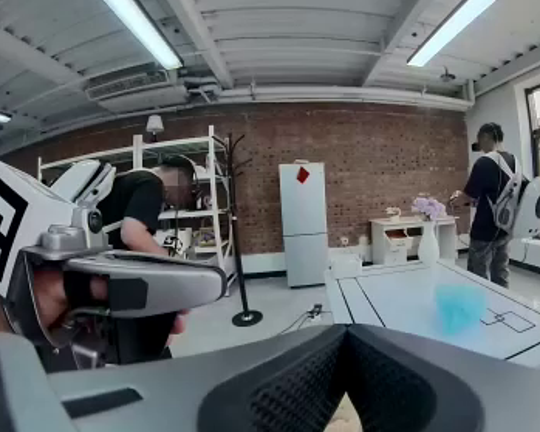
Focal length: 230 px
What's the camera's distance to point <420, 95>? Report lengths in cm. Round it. Around 260 cm.
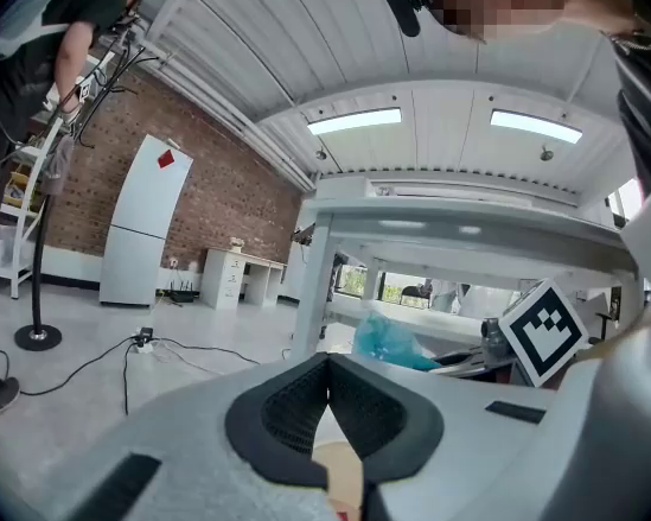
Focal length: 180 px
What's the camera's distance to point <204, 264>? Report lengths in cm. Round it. Around 232 cm.
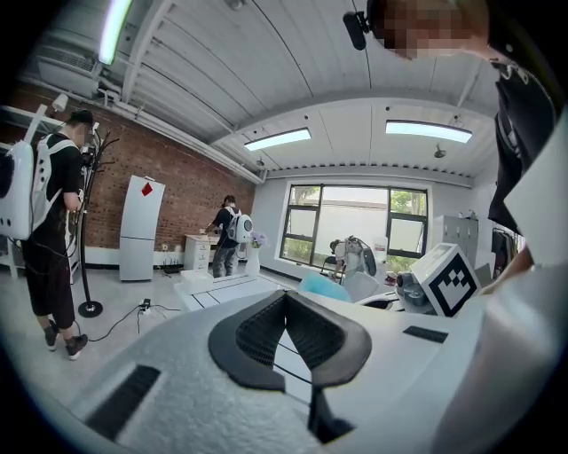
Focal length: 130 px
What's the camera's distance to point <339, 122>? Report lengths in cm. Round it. Around 169 cm.
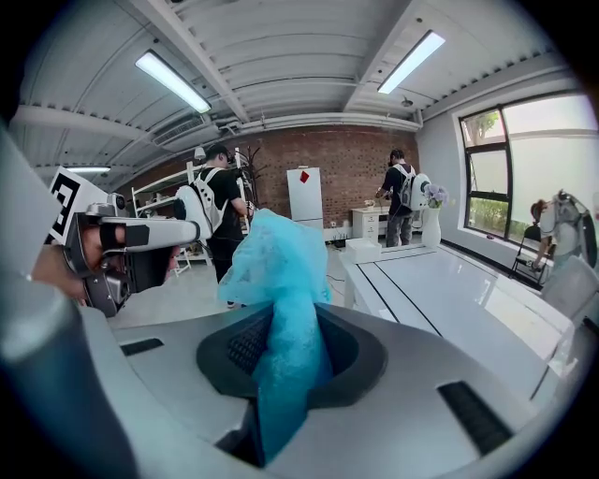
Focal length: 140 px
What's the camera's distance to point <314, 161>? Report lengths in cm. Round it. Around 268 cm.
